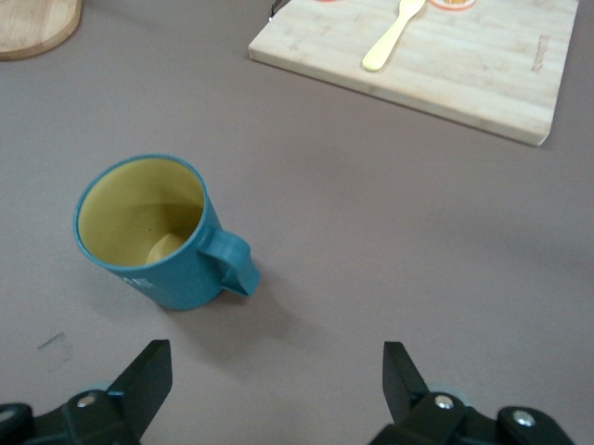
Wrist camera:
**Question:** Is the spot at (403,414) more in the foreground than the spot at (481,255)?
1: No
2: Yes
**Answer:** 2

**Question:** The spot at (363,69) vs the spot at (277,300), which is nearer the lens?
1: the spot at (277,300)
2: the spot at (363,69)
**Answer:** 1

**Question:** Between the spot at (351,39) and the spot at (539,185), which is at greater depth?
1: the spot at (539,185)
2: the spot at (351,39)
**Answer:** 2

**Question:** Camera distance of the spot at (373,227)?
1: 140 mm
2: 93 mm
3: 210 mm
4: 315 mm
**Answer:** 4

**Question:** Straight-line distance, the spot at (277,300) to the spot at (403,414)?
1: 175 mm
2: 355 mm
3: 43 mm
4: 87 mm
**Answer:** 1

**Question:** How far are the spot at (481,255) and the spot at (363,69) from each other?
1: 144 mm
2: 90 mm
3: 230 mm
4: 368 mm
**Answer:** 3

